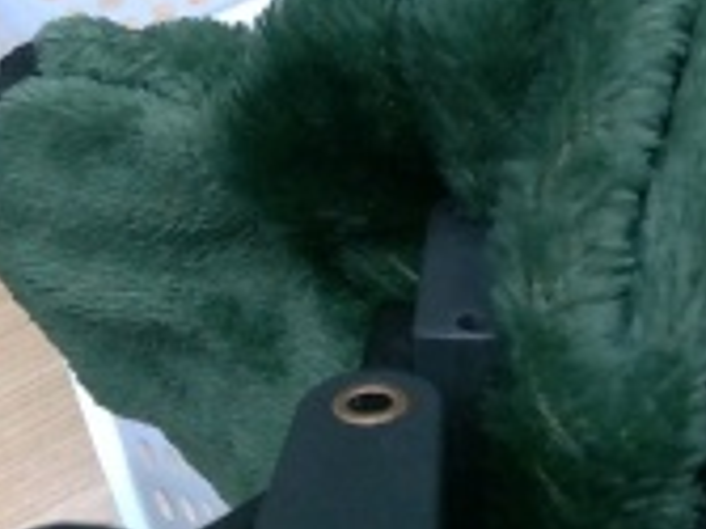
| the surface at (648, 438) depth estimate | 6.9 centimeters. |
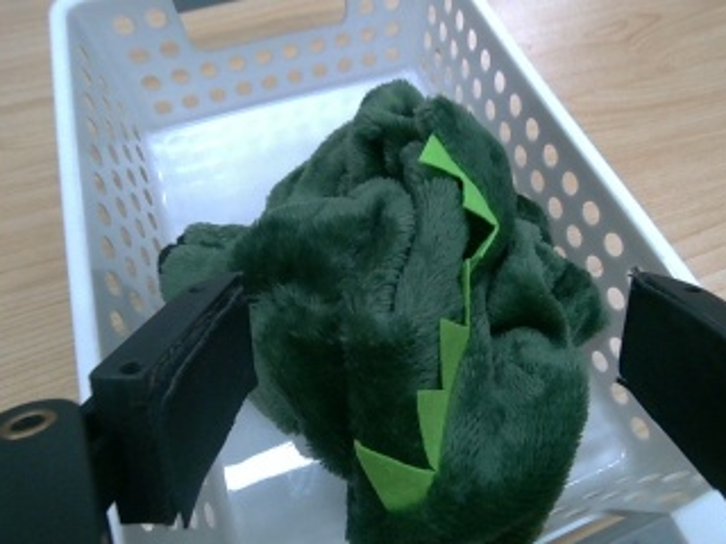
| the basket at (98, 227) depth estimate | 16.4 centimeters. |
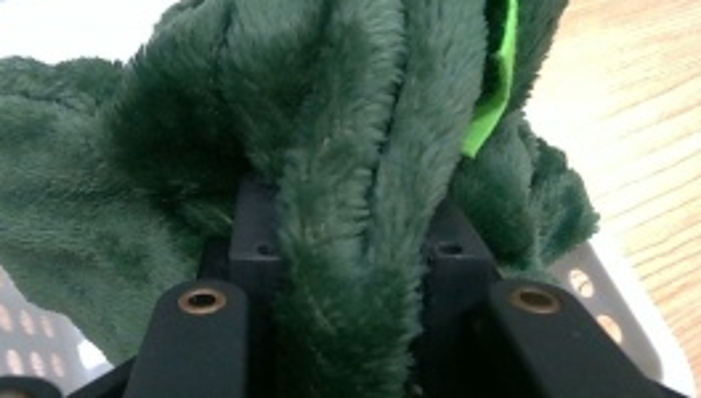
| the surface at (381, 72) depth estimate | 7.0 centimeters. |
